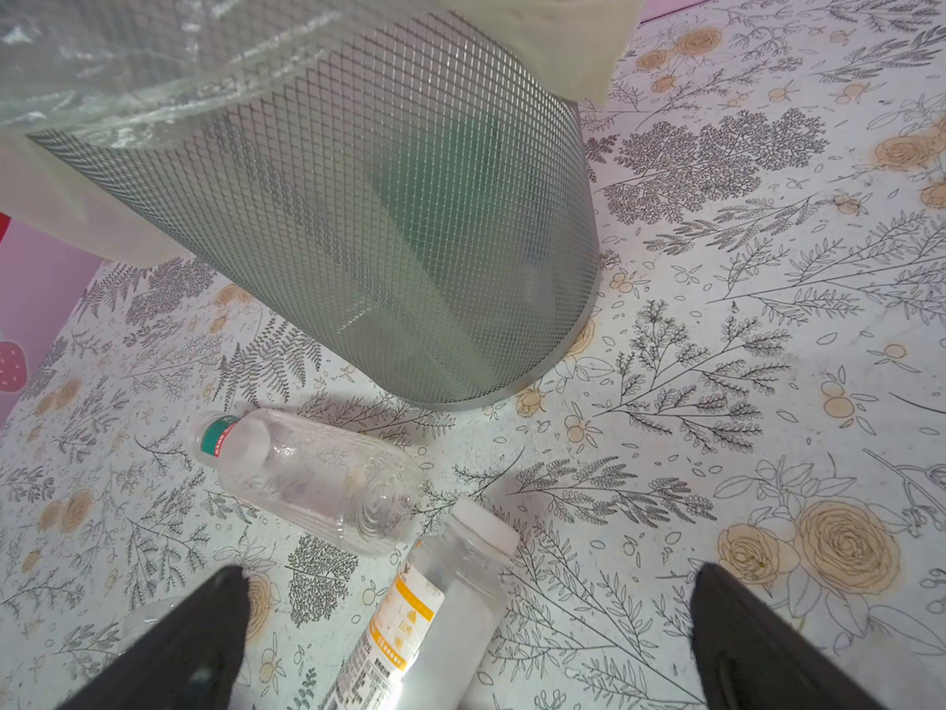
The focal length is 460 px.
| Hand cam up/down from the tool axis for the white-capped bottle at column 407, row 673 | Down. |
| the white-capped bottle at column 407, row 673 horizontal side vs hand | Left. |
| end effector to the white-capped bottle at column 407, row 673 axial | 6 cm. |
